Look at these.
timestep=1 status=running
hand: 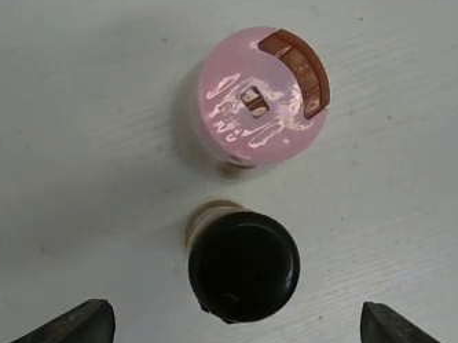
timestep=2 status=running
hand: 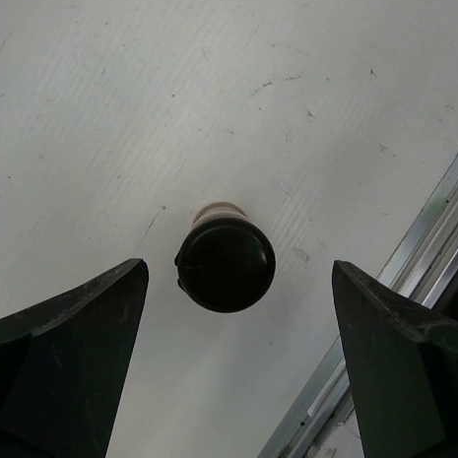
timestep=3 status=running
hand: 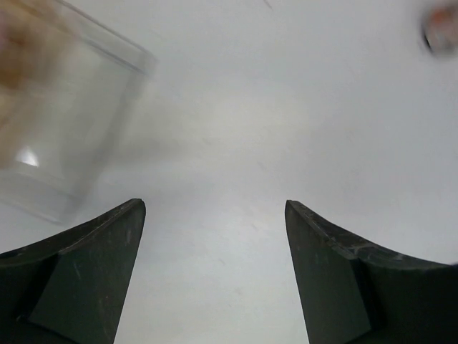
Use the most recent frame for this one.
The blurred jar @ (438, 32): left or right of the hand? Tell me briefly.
Pretty sure it's right.

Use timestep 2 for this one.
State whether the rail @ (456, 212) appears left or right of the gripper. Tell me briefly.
Right, as far as I can tell.

